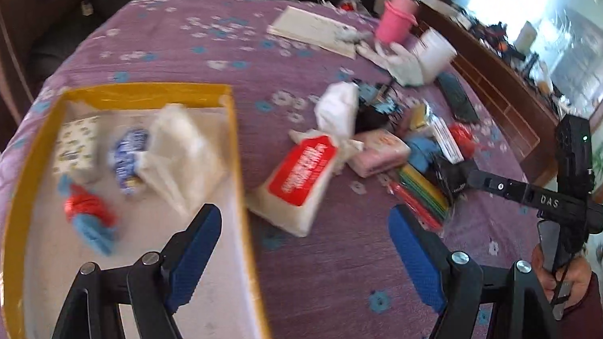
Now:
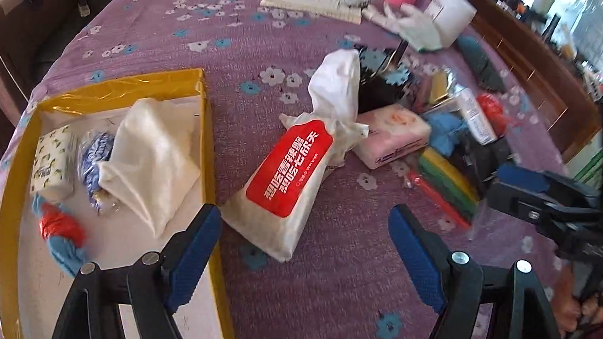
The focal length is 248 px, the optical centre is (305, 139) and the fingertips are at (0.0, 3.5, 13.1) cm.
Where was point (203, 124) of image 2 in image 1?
[233, 131]
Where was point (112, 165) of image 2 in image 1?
[151, 155]
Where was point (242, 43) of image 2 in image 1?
[255, 66]
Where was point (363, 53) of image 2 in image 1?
[359, 86]
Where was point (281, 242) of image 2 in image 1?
[297, 224]
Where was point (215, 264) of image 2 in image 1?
[247, 239]
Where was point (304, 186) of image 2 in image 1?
[314, 184]
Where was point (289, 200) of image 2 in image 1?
[303, 194]
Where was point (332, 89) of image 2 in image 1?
[335, 112]
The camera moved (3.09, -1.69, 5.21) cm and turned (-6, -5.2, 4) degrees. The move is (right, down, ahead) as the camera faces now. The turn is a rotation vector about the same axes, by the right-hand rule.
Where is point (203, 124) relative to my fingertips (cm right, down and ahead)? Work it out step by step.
In image 1: (233, 131)
Lens distortion: too large to triangulate
Depth by eye ≈ 17.4 cm
Right of the camera ≈ -7.7 cm
Down from the camera ≈ -1.1 cm
From the fingertips = (right, down, depth) - fingertips = (-7.7, -1.1, 17.4) - (0.0, 3.5, 13.1) = (-7.7, -4.6, 4.3) cm
Would closing now pinch that exact spot? no
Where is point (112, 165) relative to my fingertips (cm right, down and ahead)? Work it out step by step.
In image 1: (151, 155)
Lens distortion: too large to triangulate
Depth by eye ≈ 14.7 cm
Right of the camera ≈ -14.9 cm
Down from the camera ≈ 2.0 cm
From the fingertips = (right, down, depth) - fingertips = (-14.9, 2.0, 14.7) - (0.0, 3.5, 13.1) = (-14.9, -1.5, 1.6) cm
Would closing now pinch that exact spot? no
